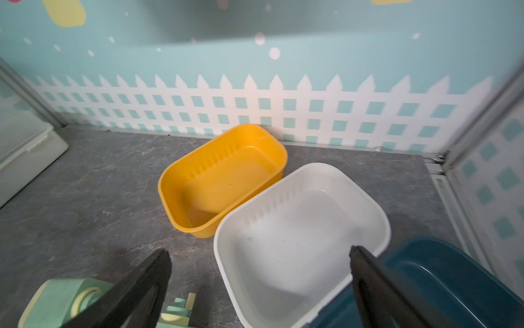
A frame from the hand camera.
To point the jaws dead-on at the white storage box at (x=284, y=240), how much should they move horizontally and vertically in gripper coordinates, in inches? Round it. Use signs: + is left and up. [-2, -7]
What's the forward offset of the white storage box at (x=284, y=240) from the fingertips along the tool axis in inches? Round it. 7
